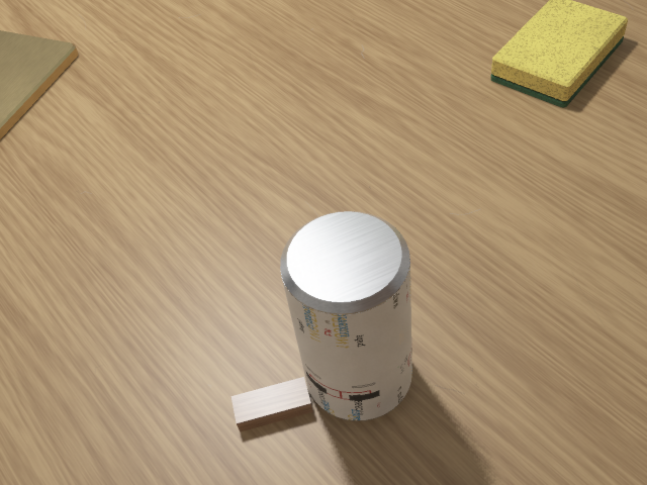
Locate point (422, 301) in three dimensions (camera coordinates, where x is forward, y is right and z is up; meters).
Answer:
(0.500, 0.066, -0.040)

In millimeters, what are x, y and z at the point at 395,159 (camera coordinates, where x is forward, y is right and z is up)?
(589, 57, 66)

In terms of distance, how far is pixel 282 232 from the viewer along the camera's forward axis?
552mm

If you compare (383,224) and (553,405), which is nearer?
(383,224)

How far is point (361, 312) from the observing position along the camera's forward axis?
359mm

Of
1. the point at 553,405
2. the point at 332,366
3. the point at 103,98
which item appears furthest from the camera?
the point at 103,98

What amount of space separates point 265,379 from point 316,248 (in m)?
0.13

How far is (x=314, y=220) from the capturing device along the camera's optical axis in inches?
15.46

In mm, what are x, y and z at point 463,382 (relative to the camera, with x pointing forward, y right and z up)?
(459, 86, -86)

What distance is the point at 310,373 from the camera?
0.43 metres

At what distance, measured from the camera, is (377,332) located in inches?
14.84

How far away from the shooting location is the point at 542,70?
23.70 inches

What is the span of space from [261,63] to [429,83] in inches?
6.15

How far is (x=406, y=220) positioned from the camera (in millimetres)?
547

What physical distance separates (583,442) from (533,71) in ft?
1.01

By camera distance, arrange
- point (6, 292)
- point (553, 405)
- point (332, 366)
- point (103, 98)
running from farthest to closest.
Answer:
point (103, 98)
point (6, 292)
point (553, 405)
point (332, 366)

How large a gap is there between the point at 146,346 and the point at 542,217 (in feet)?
0.95

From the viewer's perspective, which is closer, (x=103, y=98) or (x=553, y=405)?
(x=553, y=405)

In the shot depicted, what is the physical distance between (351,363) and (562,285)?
18.1 centimetres

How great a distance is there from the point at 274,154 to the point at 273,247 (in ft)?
0.32

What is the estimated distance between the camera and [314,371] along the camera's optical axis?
1.370 ft

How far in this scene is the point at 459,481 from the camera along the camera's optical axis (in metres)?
0.42
